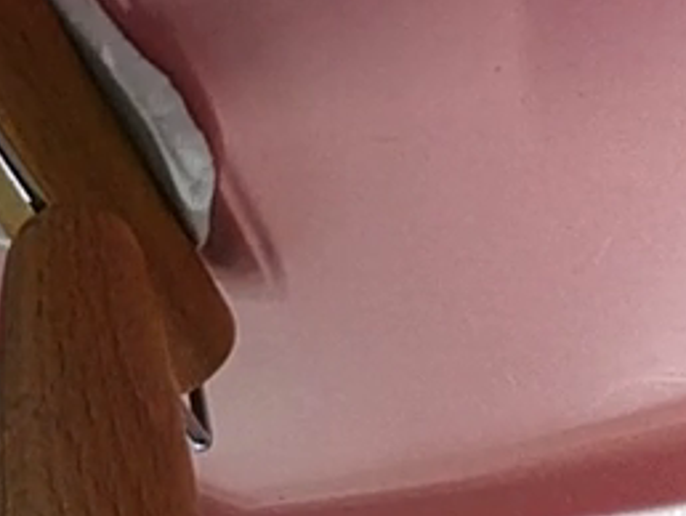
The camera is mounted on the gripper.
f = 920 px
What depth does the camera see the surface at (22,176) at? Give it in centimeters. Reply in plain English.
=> It's 13.8 centimetres away.
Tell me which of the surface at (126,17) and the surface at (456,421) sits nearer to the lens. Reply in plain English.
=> The surface at (126,17), I think.
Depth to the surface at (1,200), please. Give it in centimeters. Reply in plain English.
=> It's about 14.2 centimetres away.
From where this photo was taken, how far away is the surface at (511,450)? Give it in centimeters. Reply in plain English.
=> Roughly 19.6 centimetres from the viewpoint.
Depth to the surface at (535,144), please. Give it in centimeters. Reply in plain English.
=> It's 13.1 centimetres away.
